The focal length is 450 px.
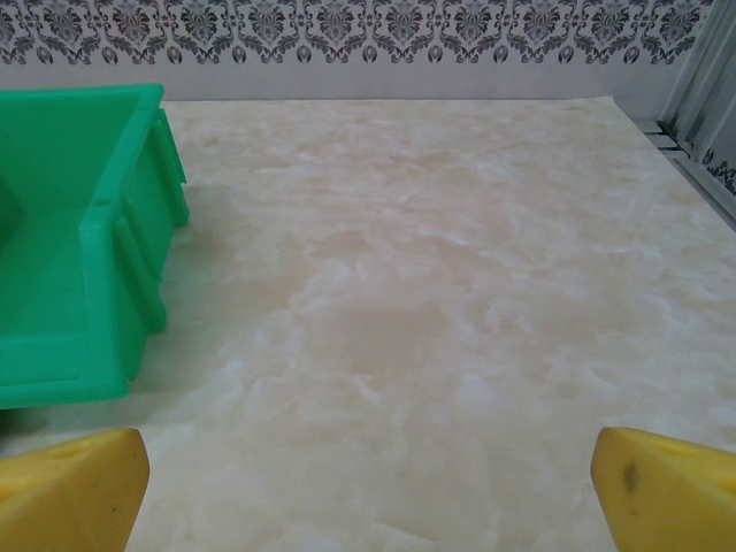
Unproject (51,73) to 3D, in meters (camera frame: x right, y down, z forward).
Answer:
(-0.298, -0.195, 0.420)

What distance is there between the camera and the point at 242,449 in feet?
0.61

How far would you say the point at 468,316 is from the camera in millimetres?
239

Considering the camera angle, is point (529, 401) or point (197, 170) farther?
point (197, 170)

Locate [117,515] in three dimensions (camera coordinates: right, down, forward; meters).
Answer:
(-0.047, 0.044, 0.084)

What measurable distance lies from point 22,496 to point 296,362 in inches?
6.06

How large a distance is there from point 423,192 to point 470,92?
0.17 meters

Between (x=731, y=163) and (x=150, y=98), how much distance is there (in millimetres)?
471

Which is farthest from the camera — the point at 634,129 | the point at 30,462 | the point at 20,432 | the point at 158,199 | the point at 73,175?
the point at 634,129

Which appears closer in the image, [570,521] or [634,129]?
[570,521]

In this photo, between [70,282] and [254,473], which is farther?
[70,282]

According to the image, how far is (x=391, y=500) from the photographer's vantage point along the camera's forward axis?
0.564 feet

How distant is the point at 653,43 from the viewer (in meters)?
0.40

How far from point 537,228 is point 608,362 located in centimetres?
10.6

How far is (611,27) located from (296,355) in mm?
397

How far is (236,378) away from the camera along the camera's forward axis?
211 millimetres

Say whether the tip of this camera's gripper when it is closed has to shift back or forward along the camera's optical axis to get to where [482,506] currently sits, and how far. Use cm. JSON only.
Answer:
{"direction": "forward", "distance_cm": 7.7}

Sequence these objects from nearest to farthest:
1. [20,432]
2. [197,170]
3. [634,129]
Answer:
[20,432]
[197,170]
[634,129]

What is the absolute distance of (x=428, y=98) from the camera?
0.44m

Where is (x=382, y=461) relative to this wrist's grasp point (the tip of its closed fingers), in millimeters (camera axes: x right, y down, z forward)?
(5, 38, 90)

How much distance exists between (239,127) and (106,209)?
0.806 feet

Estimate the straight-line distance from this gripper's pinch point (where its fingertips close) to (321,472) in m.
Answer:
0.10

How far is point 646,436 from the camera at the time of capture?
0.08 meters

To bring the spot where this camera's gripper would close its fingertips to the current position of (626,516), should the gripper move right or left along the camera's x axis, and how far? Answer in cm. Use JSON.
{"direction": "right", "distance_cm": 4.7}

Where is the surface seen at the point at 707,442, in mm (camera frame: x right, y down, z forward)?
(142, 68, 187)

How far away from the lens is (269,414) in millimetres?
198

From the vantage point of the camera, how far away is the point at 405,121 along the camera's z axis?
403mm
